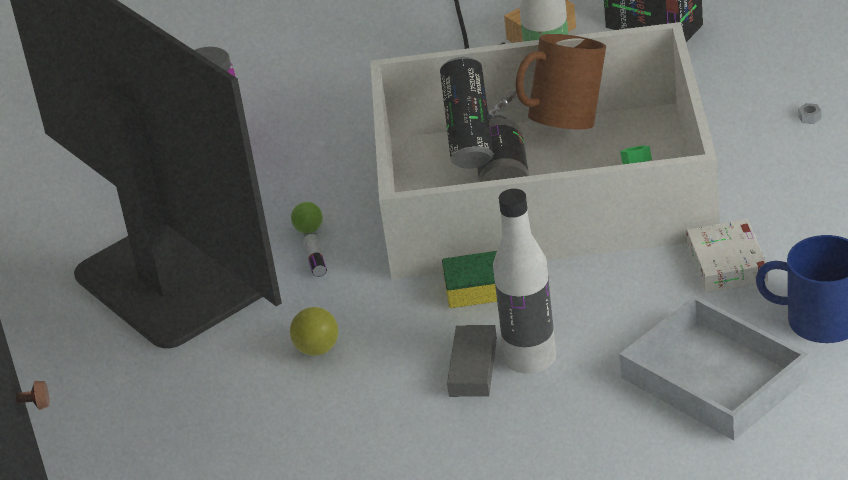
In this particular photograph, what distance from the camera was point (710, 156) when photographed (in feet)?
8.769

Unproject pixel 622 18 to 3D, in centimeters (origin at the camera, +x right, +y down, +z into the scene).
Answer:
(27.1, -30.3, 310.3)

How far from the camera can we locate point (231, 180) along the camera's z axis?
2498mm

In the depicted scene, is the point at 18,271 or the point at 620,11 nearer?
the point at 18,271

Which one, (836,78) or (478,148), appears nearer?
(478,148)

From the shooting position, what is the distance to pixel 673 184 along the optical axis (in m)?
2.687

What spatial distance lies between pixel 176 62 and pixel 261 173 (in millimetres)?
504

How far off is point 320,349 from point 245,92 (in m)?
0.593

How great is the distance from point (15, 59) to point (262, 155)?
472 millimetres

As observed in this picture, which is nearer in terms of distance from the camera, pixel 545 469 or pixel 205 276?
pixel 545 469

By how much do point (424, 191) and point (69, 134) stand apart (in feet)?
1.542

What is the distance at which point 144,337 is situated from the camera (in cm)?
271.7

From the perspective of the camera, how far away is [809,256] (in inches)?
102.26

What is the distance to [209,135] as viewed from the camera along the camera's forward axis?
97.92 inches

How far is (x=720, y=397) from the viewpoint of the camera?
251.7 centimetres

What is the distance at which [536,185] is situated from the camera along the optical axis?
2.677m

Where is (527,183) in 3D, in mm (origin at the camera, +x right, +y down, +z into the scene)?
(122, -67, 2674)
